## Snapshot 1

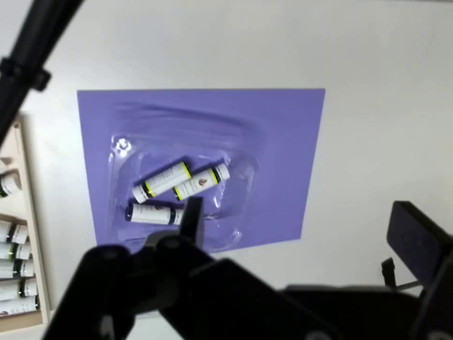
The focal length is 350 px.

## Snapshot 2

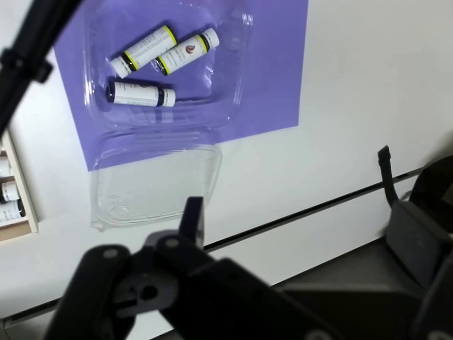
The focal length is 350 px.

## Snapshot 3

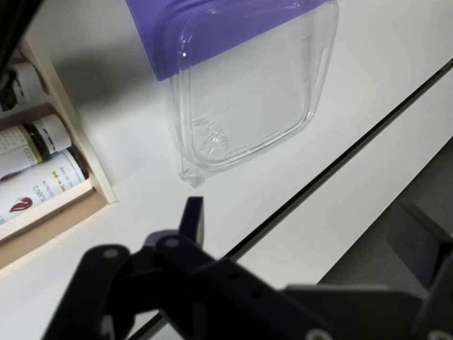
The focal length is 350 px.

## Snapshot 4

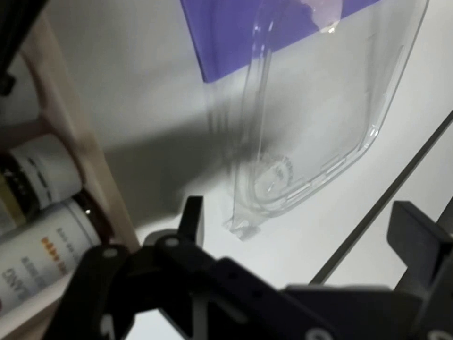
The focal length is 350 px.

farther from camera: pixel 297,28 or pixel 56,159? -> pixel 297,28
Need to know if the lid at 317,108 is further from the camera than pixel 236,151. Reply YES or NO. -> YES
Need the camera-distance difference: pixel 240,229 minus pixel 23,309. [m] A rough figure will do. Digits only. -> 0.10
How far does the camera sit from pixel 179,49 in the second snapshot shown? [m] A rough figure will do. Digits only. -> 0.40
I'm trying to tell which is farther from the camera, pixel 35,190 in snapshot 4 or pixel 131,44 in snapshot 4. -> pixel 131,44 in snapshot 4
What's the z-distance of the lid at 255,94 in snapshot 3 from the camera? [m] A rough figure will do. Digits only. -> 0.33
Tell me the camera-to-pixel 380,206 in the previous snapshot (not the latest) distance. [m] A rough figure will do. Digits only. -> 0.57
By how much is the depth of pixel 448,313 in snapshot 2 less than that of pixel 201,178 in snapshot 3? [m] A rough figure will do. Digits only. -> 0.24
